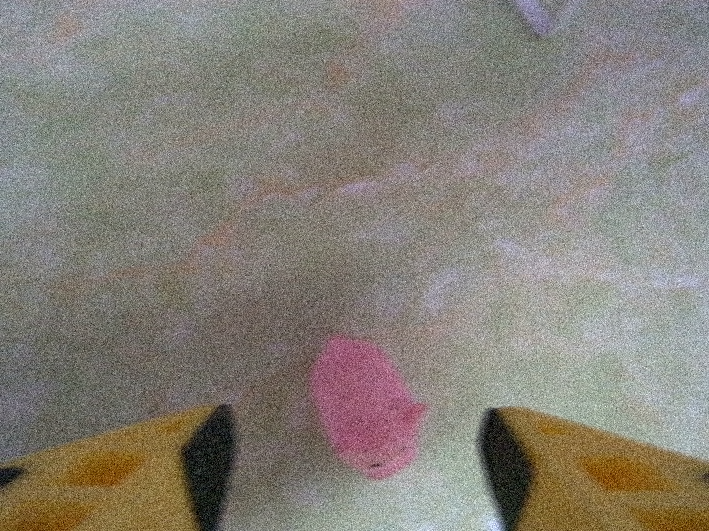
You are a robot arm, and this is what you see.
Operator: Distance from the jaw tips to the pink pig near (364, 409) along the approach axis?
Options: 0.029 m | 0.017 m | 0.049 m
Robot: 0.029 m
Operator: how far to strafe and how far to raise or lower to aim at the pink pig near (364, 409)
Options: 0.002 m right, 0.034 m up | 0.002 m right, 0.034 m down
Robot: 0.002 m right, 0.034 m down
